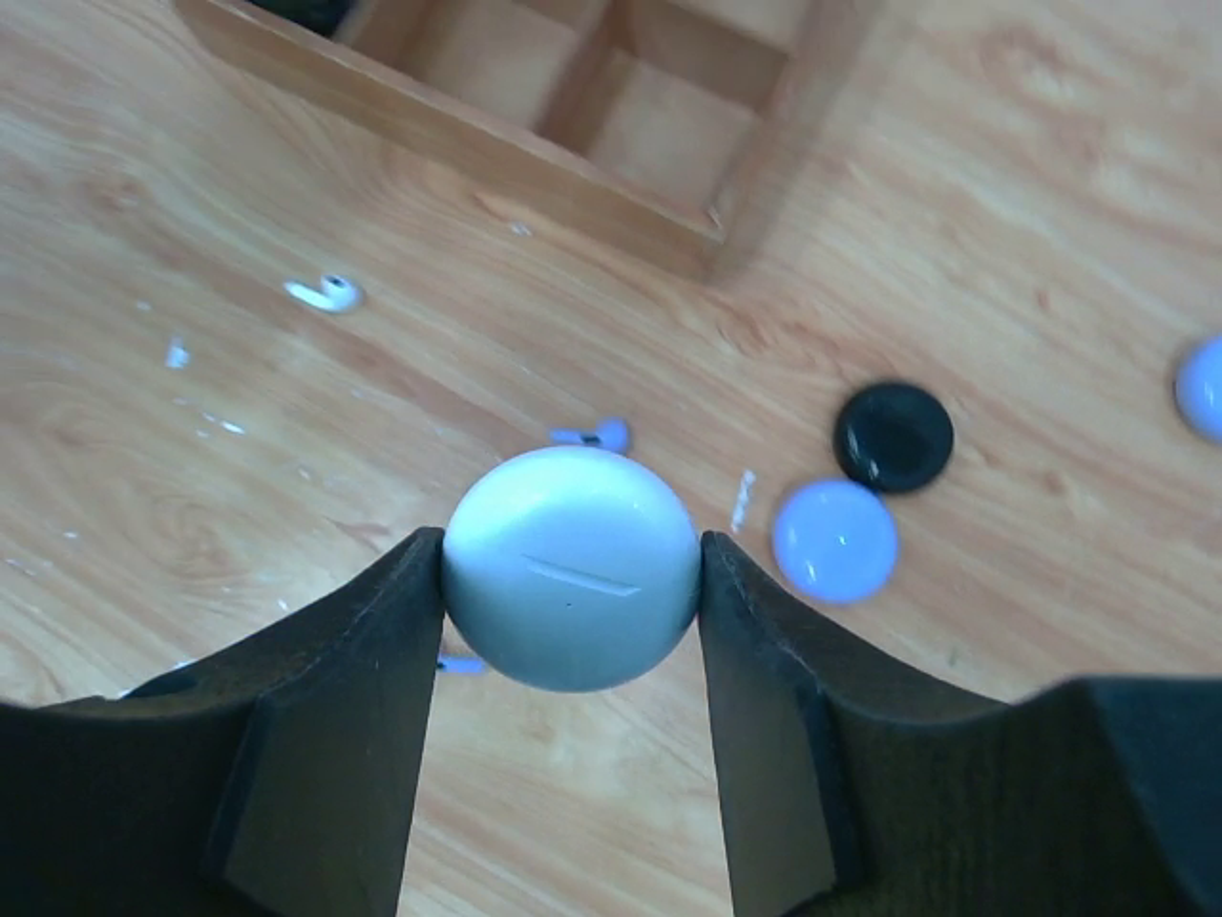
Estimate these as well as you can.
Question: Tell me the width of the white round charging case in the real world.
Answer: 4.5 centimeters.

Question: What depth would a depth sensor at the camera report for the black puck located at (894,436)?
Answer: 30.0 centimeters.

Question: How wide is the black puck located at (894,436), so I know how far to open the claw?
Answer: 4.8 centimeters.

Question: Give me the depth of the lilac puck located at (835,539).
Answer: 29.2 centimeters.

